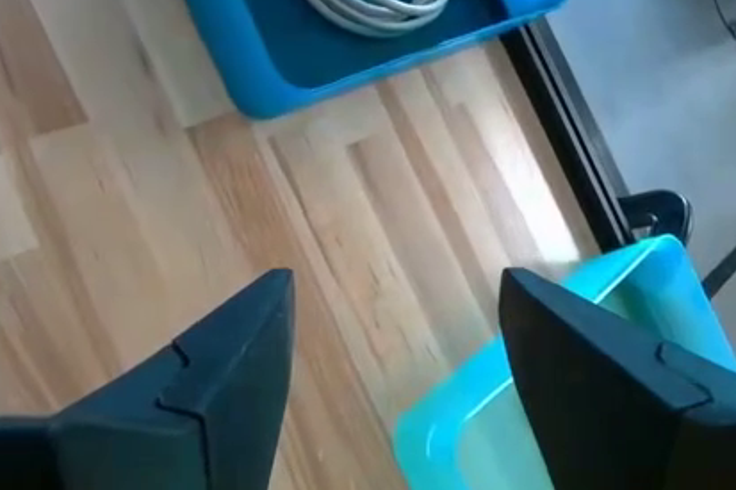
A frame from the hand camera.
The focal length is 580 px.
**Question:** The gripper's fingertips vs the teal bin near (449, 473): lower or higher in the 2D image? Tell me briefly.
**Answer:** In the 2D image, the gripper's fingertips appear higher than the teal bin near (449, 473).

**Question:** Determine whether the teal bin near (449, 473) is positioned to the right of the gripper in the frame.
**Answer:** Yes

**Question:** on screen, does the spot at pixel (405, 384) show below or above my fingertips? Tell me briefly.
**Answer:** In the image, the spot at pixel (405, 384) is below the fingertips.

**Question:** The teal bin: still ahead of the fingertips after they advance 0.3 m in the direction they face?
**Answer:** No

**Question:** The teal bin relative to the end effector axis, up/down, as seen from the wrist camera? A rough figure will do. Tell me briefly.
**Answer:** Roughly 0.18 m down.

